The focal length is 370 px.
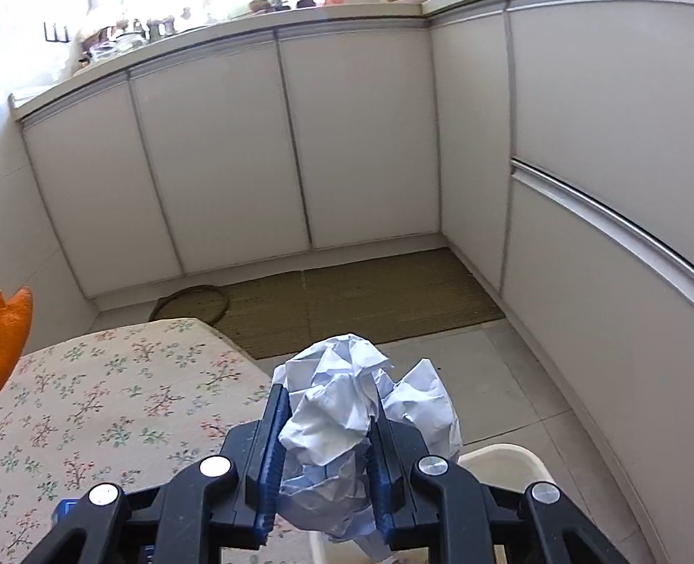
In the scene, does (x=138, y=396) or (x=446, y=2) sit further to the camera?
(x=446, y=2)

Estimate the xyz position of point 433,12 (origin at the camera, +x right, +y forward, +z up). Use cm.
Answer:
(22.6, 73.6, 67.9)

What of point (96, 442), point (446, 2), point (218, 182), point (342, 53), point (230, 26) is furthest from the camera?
point (218, 182)

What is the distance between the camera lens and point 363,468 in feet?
0.286

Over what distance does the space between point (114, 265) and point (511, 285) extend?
1.121 metres

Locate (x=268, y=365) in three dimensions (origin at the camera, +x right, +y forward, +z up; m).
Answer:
(-0.182, 0.831, -0.191)

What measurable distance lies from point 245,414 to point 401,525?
0.368 metres

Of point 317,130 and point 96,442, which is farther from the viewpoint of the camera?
point 317,130

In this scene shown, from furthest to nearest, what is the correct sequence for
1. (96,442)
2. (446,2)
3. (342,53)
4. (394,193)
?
(394,193), (342,53), (446,2), (96,442)

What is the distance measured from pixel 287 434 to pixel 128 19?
1.754 metres

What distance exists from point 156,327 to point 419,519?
1.871ft

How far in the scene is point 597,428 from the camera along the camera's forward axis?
47.5 centimetres

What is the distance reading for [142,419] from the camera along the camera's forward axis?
383mm

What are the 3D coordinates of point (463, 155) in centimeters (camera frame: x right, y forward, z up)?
(29.2, 85.7, 31.6)

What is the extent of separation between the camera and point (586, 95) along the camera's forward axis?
394 mm

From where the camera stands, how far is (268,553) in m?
0.247

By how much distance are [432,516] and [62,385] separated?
1.916 ft

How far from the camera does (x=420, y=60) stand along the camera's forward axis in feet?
2.837

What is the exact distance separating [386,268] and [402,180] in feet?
0.894

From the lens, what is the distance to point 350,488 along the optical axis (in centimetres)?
8.5

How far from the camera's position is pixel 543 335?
64.3cm

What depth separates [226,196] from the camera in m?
0.976
